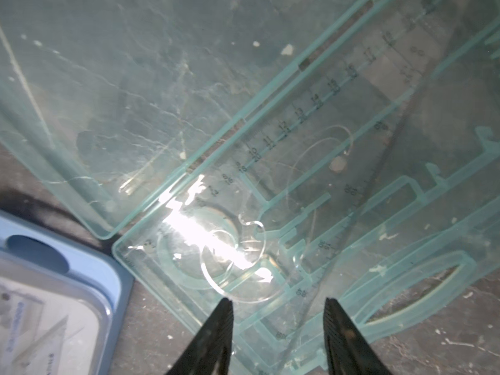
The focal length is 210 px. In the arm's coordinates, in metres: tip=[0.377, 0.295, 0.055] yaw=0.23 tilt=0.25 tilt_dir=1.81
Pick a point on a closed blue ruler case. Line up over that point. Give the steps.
Closed blue ruler case: pixel (57, 292)
Going straight down, the gripper lands at: (283, 257)
Gap right in the picture ≈ -0.134 m
Gap up in the picture ≈ -0.015 m
Picture right, in the arm's axes = (cos(yaw), sin(yaw)) = (cos(0.23), sin(0.23)) = (0.974, 0.228)
Picture up, in the arm's axes = (-sin(yaw), cos(yaw)) = (-0.228, 0.974)
Move = gap right × picture right + gap up × picture up = -0.134 × (0.974, 0.228) + (-0.015) × (-0.228, 0.974) = (-0.127, -0.045) m
Target = tip + move = (0.377, 0.295) + (-0.127, -0.045) = (0.250, 0.250) m
Distance to move = √((-0.127)² + (-0.045)²) = 0.135 m
Lined up before moving (within 0.02 m)? 0.135 ≥ 0.02, so no
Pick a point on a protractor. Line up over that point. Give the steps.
Protractor: pixel (239, 269)
Going straight down, the gripper lands at: (283, 257)
Gap right in the picture ≈ -0.029 m
Gap up in the picture ≈ -0.010 m
Picture right, in the arm's axes = (cos(yaw), sin(yaw)) = (cos(0.23), sin(0.23)) = (0.974, 0.228)
Picture up, in the arm's axes = (-sin(yaw), cos(yaw)) = (-0.228, 0.974)
Move = gap right × picture right + gap up × picture up = -0.029 × (0.974, 0.228) + (-0.010) × (-0.228, 0.974) = (-0.026, -0.016) m
Target = tip + move = (0.377, 0.295) + (-0.026, -0.016) = (0.351, 0.279) m
Distance to move = √((-0.026)² + (-0.016)²) = 0.031 m
Lined up before moving (within 0.02 m)? 0.031 ≥ 0.02, so no
